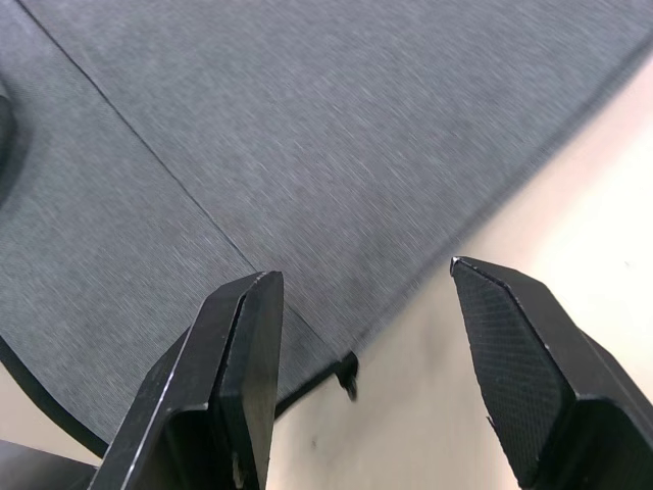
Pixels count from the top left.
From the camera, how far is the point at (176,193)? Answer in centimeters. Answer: 12.8 cm.
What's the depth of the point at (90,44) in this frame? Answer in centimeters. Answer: 15.7 cm.
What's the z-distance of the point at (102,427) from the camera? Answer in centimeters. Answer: 11.3 cm.
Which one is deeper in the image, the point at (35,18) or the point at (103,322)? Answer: The point at (35,18).
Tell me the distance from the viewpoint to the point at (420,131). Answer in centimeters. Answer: 13.2 cm.
